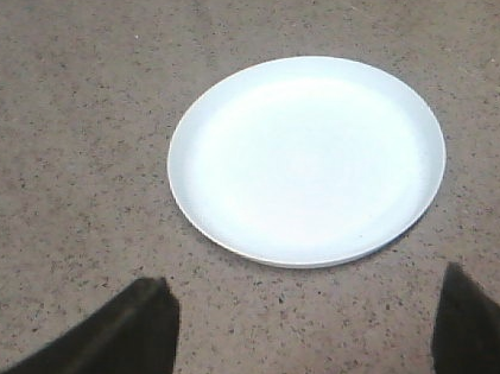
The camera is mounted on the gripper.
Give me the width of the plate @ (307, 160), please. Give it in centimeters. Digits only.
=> 18.1
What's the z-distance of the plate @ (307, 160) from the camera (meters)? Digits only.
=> 0.400
